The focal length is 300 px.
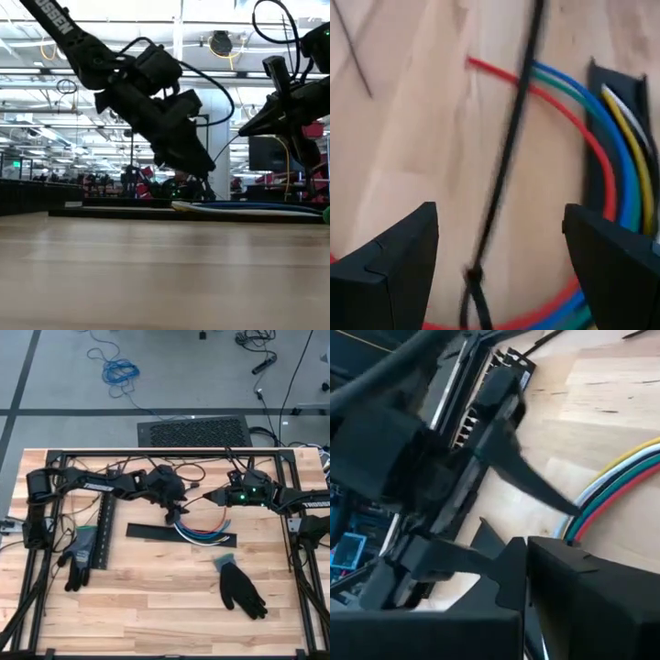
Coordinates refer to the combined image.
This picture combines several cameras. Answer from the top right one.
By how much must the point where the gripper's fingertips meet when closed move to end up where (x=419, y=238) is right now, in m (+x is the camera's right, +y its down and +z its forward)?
(-0.024, -0.001, -0.035)

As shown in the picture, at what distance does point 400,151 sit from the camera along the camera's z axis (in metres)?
0.18

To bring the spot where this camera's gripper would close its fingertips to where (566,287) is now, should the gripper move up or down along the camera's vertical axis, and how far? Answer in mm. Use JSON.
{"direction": "down", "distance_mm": 49}

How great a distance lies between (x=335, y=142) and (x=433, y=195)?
6.9cm

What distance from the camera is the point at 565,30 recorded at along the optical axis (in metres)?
0.28

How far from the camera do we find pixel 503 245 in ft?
0.56

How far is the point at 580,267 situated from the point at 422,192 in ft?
0.36

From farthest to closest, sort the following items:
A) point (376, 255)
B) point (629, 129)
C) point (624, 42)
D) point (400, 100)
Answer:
point (624, 42) → point (629, 129) → point (400, 100) → point (376, 255)

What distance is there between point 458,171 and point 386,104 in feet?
0.23

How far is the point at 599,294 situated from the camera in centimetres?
8.3

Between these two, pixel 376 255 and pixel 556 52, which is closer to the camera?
pixel 376 255

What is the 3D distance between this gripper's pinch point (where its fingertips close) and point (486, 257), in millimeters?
66

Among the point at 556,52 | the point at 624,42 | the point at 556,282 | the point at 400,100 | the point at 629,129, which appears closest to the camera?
the point at 556,282

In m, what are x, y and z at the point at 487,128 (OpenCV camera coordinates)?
(-0.006, -0.026, 0.209)

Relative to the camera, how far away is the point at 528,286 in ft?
0.54

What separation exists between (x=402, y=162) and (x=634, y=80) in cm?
21.4

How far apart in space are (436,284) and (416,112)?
0.370 feet

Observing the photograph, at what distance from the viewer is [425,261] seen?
8.2cm

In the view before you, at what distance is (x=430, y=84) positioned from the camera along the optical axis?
21.6cm

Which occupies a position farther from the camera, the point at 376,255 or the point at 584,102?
the point at 584,102

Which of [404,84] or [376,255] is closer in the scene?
[376,255]

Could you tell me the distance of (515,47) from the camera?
0.841 feet

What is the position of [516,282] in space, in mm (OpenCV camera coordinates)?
(12, 65, 164)

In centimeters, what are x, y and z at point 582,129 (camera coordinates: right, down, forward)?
(6.3, -2.5, 21.8)

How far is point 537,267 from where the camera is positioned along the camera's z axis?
0.559 ft

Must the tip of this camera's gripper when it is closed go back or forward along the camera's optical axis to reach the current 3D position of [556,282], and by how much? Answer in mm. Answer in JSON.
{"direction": "forward", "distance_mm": 59}

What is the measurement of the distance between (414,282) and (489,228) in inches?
4.08
